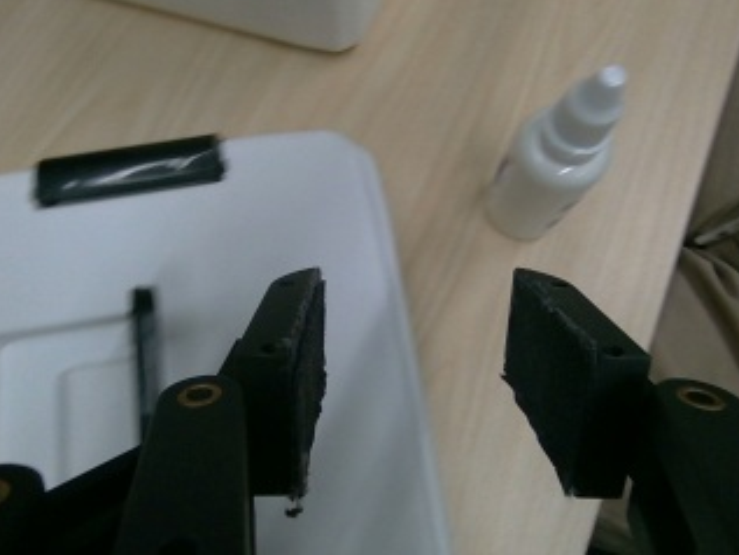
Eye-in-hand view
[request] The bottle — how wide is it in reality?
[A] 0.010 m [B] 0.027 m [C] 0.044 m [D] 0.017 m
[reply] [B] 0.027 m
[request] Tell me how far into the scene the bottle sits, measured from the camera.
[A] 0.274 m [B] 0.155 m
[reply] [B] 0.155 m
